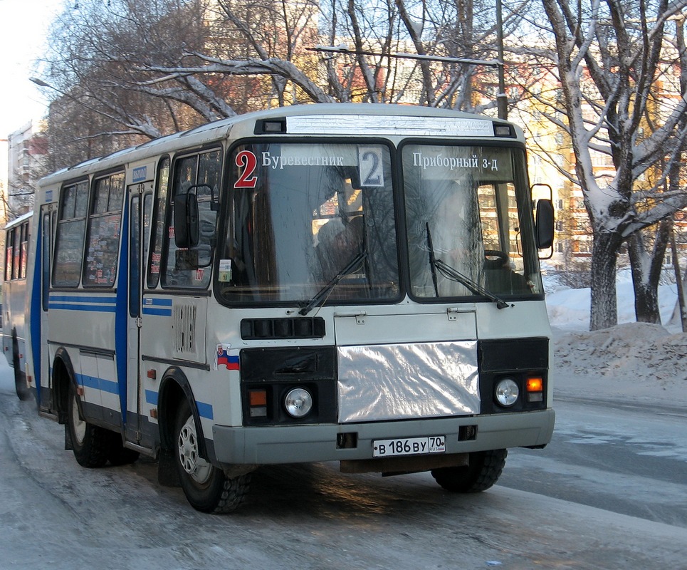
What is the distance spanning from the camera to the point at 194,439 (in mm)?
7270

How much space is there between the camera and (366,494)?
8086 mm

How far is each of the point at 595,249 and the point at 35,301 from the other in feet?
50.9

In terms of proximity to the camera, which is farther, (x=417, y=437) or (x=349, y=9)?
(x=349, y=9)

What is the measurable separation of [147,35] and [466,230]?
2299cm

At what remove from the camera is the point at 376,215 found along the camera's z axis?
6.90 meters

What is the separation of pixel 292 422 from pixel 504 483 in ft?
9.02

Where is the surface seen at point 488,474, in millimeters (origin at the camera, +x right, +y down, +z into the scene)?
(1086, 1420, 7691)

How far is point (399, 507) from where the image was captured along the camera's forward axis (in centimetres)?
749

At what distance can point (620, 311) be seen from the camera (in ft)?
135

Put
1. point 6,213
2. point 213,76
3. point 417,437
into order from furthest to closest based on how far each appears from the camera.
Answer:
1. point 6,213
2. point 213,76
3. point 417,437

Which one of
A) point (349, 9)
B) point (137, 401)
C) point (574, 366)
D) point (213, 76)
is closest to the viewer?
point (137, 401)

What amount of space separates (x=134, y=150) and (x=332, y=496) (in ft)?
11.0

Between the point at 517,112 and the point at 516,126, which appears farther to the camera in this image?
the point at 517,112

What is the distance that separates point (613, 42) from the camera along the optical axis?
26438mm

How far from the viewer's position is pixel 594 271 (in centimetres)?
2412

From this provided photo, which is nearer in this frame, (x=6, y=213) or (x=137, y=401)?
(x=137, y=401)

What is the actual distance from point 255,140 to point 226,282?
3.15 ft

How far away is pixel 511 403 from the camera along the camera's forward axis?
22.9ft

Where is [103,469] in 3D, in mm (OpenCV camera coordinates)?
(-2279, 1755, 9727)

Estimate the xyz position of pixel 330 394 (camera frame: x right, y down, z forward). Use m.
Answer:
(-0.08, 0.70, 6.59)

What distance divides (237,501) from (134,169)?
10.00 ft

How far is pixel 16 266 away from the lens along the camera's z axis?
17422 mm
